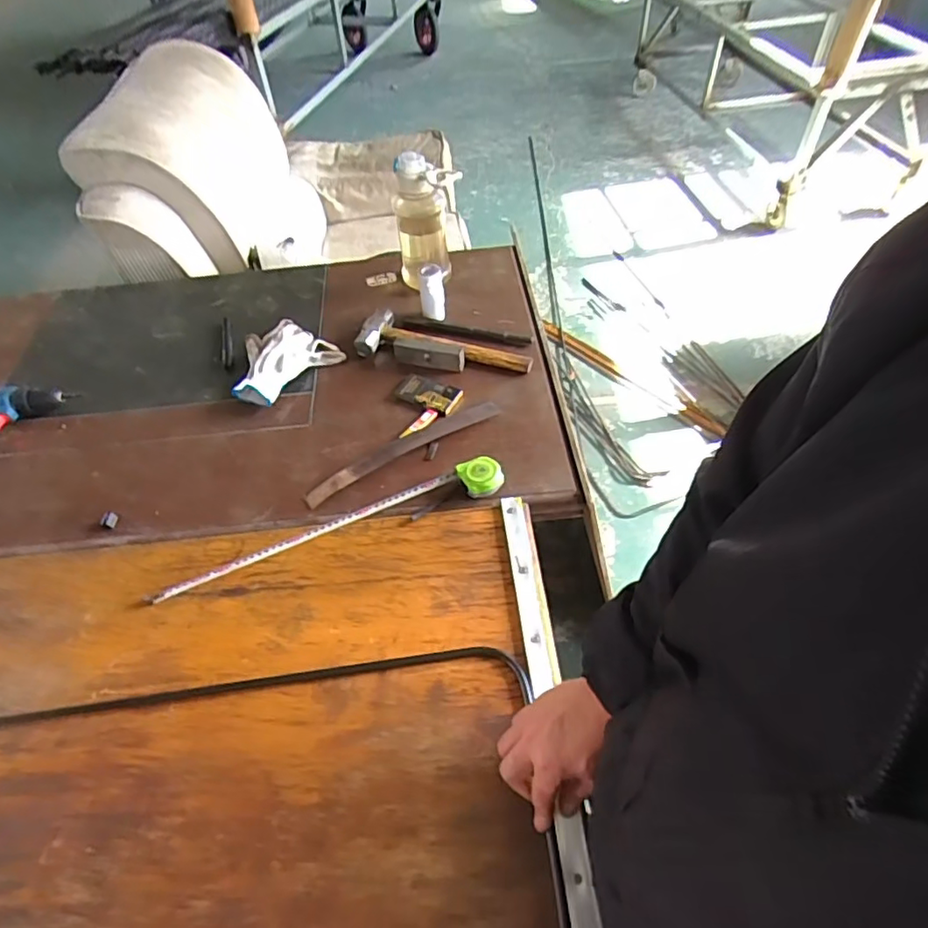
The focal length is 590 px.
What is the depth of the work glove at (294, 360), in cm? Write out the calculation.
Opposite edges: (234, 397), (326, 340)
Physical span ≈ 19.1 cm
Span in the image = √((326 - 234)² + (397 - 340)²) = 108 px
Depth = focal length × physical span / span in the image = 590 × 19.1 / 108 = 104.3 cm
